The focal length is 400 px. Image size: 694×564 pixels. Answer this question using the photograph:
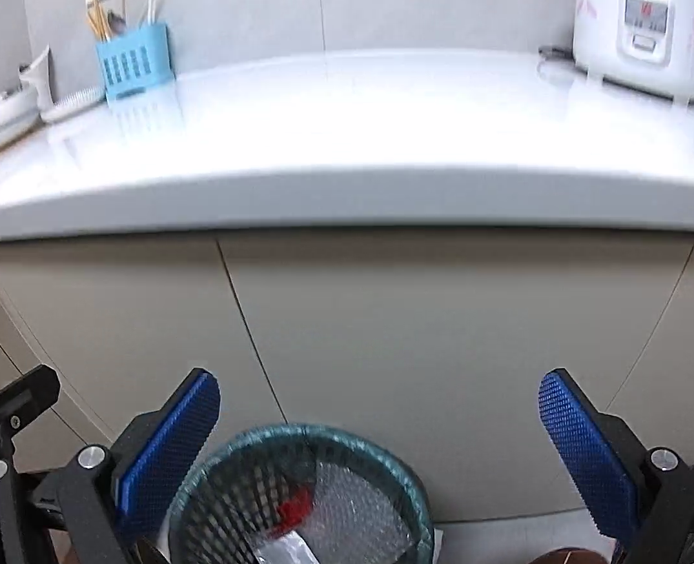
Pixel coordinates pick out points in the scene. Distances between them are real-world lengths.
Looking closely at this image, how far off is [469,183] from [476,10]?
0.565 meters

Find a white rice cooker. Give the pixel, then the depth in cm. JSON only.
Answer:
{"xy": [643, 17], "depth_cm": 30.3}

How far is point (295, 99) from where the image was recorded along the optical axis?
1.222 feet

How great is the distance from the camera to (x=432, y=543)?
1.082 feet

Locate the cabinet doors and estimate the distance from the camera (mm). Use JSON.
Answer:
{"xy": [438, 348], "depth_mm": 334}

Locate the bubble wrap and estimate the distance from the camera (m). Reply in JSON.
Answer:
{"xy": [347, 540], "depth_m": 0.415}

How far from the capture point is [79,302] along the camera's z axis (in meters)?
0.373

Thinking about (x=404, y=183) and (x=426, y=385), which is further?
(x=426, y=385)

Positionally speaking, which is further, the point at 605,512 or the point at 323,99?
the point at 323,99

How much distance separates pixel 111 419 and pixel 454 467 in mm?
566

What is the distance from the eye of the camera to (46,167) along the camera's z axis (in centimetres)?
34.8

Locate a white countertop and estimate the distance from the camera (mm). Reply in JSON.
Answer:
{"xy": [373, 134], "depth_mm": 263}

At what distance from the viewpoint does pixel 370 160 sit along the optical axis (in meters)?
0.226

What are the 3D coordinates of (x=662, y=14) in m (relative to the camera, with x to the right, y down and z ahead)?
(0.377, -0.326, 0.284)

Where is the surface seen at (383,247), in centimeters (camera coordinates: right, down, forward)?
(2.5, -2.4, 27.4)

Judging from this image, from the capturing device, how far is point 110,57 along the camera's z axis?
23.88 inches

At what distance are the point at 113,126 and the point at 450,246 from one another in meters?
0.446

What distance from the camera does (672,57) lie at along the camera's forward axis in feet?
1.027

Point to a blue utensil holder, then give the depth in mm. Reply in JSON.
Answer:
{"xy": [135, 59], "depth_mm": 614}

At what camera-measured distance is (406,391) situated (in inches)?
14.98

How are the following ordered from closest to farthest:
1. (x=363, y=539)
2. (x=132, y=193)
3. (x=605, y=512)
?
(x=605, y=512) → (x=132, y=193) → (x=363, y=539)

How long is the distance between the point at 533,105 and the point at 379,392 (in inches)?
12.39
